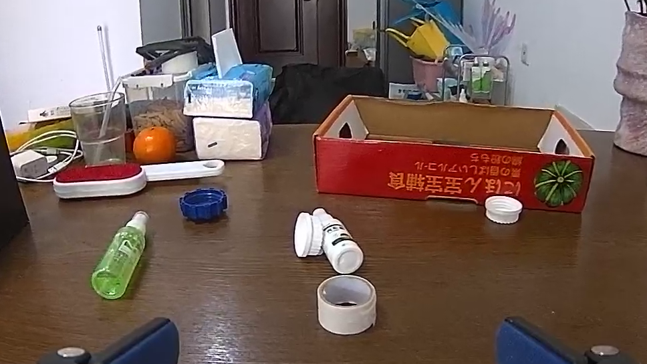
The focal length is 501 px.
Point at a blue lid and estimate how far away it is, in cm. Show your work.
Position in the image: (203, 205)
Edge pixels: (179, 205), (227, 205)
Span in the image = 227 − 179 = 48 px
True span ≈ 5.4 cm
Distance = focal length × true span ÷ span in the image = 501 × 5.4 ÷ 48 = 56.4 cm
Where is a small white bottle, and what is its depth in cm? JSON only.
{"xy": [340, 247], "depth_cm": 44.1}
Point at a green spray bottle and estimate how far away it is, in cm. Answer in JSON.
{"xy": [121, 255], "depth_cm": 42.3}
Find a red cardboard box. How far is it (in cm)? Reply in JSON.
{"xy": [449, 182], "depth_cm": 57.1}
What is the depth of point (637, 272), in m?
0.432
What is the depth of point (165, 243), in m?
0.499
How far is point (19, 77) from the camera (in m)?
2.783
